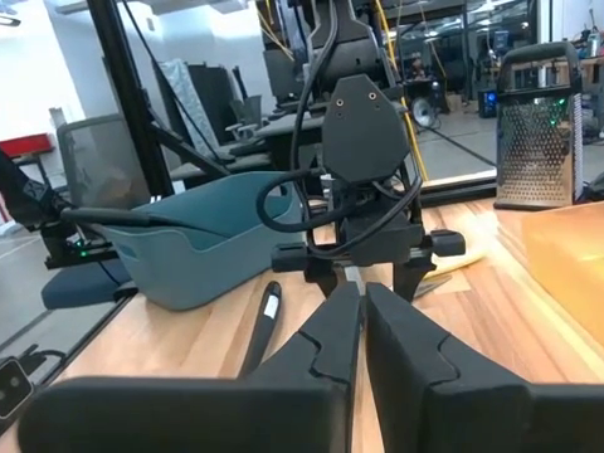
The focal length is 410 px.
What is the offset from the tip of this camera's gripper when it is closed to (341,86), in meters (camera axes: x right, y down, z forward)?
(0.011, -0.120, 0.185)

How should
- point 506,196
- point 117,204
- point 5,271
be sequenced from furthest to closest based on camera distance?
1. point 5,271
2. point 117,204
3. point 506,196

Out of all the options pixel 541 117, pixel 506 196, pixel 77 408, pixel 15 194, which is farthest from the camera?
pixel 15 194

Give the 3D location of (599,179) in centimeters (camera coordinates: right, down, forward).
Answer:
(46.4, -7.3, 60.2)

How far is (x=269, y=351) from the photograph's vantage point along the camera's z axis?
422 mm

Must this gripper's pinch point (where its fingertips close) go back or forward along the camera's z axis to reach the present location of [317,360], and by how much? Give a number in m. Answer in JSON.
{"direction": "back", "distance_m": 0.044}

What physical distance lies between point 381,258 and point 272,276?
0.298 metres

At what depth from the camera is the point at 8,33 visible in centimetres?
511.3

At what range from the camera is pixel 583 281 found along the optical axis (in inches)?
16.48

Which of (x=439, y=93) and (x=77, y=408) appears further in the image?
(x=439, y=93)

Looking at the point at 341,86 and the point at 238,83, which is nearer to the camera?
the point at 341,86

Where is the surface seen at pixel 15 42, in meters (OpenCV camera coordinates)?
(-3.457, -2.234, 5.144)

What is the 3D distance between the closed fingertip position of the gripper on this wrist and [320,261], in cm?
25.5

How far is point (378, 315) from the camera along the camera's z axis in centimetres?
8.5

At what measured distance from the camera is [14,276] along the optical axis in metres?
3.851

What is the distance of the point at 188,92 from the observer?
541.0 centimetres

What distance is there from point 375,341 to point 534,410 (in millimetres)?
57

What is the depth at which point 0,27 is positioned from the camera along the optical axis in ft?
16.703

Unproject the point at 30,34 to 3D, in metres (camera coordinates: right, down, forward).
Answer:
(-3.280, -2.330, 5.142)

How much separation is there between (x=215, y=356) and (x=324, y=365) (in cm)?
40.2

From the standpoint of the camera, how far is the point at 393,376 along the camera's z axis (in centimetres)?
7.3

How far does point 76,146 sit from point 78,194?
22.1cm

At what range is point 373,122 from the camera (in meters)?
0.290

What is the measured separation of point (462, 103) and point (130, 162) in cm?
519.1

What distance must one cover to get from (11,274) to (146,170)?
3993 millimetres

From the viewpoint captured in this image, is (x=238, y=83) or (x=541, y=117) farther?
(x=238, y=83)

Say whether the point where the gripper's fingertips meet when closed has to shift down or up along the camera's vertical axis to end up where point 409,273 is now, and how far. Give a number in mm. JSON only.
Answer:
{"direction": "down", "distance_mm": 25}
